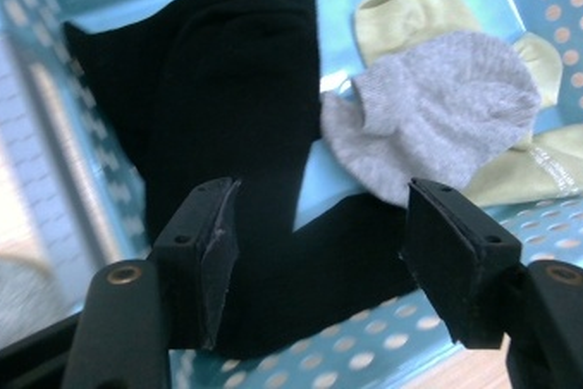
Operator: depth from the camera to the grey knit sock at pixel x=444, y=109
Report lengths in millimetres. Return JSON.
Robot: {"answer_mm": 204}
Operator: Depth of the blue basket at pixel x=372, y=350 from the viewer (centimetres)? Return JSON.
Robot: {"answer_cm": 13.7}
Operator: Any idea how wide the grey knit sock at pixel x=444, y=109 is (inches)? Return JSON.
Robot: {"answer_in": 3.0}
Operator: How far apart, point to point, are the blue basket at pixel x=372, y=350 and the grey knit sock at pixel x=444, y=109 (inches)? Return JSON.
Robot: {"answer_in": 5.3}
